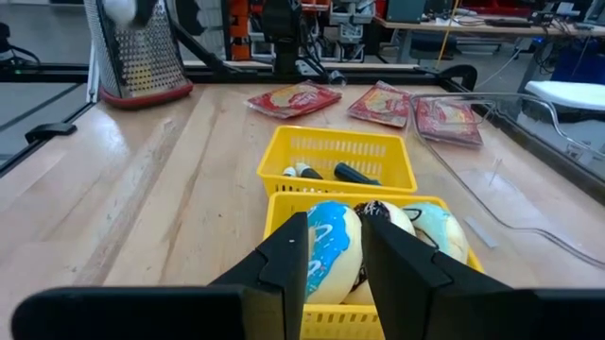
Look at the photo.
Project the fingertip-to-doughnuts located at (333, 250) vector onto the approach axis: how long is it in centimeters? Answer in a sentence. The remaining forward travel before the fingers are even with the doughnuts located at (333, 250) is 7.3 cm.
